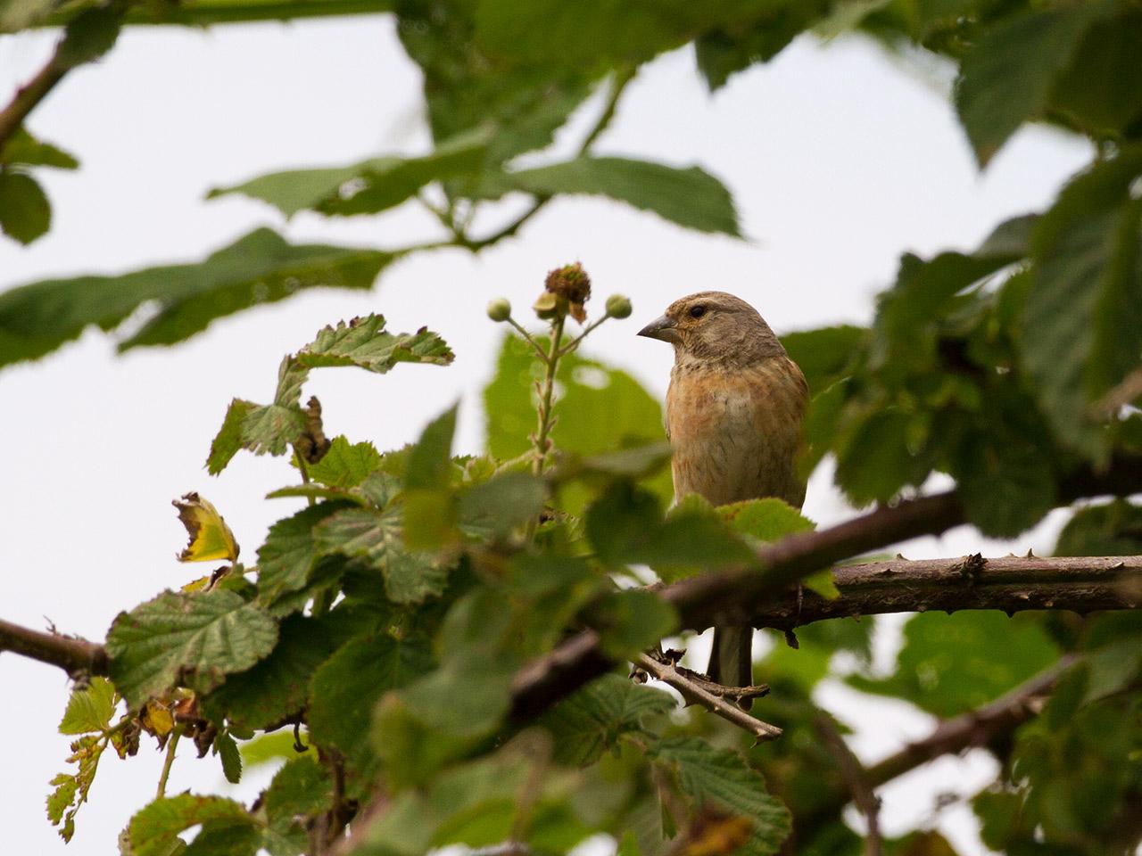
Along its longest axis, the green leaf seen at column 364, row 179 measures 8.0 centimetres.
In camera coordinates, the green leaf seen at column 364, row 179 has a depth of 57.9 centimetres.
